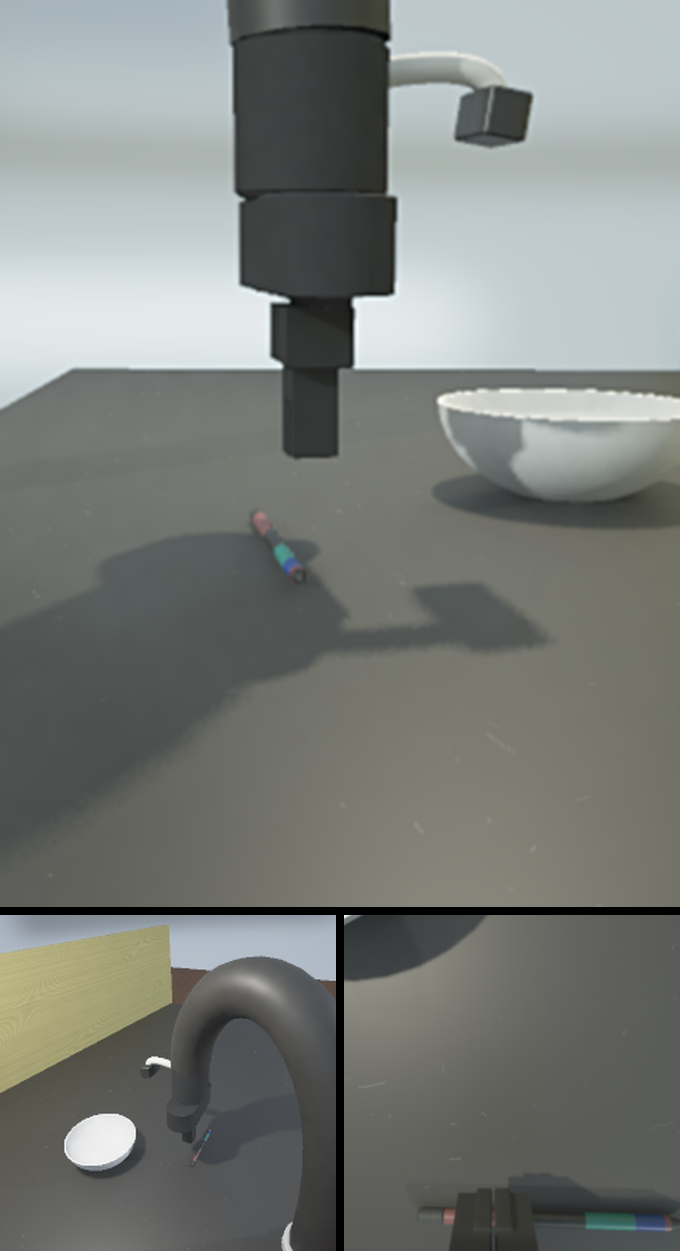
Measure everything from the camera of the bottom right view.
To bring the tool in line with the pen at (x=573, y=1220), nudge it right.
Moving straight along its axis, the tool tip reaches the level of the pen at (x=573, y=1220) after 3.4 centimetres.
